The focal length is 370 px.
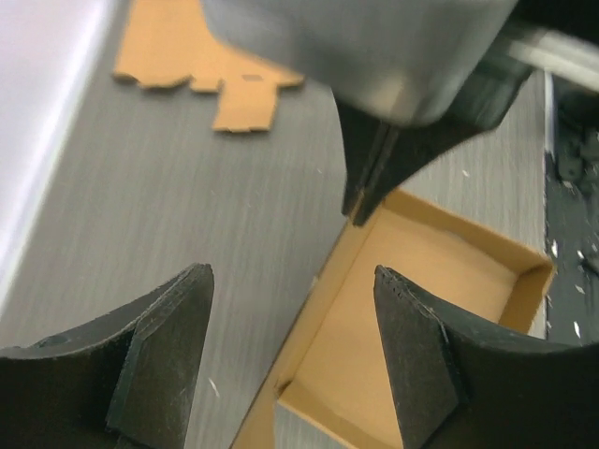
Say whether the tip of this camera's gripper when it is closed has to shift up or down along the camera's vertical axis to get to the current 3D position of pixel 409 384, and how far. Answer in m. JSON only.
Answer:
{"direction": "down", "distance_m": 0.025}

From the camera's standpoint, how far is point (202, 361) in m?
0.456

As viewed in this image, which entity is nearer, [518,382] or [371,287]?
[518,382]

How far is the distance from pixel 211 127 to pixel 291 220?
7.66 inches

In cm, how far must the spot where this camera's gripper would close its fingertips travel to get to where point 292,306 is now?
32.4

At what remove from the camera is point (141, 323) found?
3.35 inches

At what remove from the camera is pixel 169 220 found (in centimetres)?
51.6

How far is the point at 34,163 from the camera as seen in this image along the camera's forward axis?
1.849 feet

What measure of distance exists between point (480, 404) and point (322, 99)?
527mm

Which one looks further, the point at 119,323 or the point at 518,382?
the point at 119,323

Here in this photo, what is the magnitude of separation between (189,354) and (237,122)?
46.0 cm

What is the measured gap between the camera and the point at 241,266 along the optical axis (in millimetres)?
485

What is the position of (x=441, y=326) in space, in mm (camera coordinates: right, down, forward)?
(31, 22, 82)

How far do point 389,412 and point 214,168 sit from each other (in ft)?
1.276

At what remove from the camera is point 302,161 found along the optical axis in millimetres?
517

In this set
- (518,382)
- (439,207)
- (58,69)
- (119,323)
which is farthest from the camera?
(58,69)

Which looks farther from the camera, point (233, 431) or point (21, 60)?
point (21, 60)

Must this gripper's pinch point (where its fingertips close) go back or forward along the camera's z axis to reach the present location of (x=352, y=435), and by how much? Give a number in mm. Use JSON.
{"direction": "forward", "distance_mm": 244}

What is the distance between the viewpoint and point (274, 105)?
54.5 centimetres

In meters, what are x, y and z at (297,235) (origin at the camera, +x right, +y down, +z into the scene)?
(-0.004, 0.012, 0.487)

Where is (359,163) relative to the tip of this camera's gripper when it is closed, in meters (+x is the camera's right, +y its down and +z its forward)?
(0.029, -0.045, 0.007)

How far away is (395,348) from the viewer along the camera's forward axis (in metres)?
0.114

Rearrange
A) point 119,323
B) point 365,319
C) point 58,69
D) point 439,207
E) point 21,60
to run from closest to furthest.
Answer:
1. point 119,323
2. point 439,207
3. point 365,319
4. point 21,60
5. point 58,69

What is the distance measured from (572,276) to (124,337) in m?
0.508

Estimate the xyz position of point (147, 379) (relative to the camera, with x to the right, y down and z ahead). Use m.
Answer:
(-0.035, 0.035, 0.083)

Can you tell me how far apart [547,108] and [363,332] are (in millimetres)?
394

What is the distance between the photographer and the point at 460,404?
0.069 m
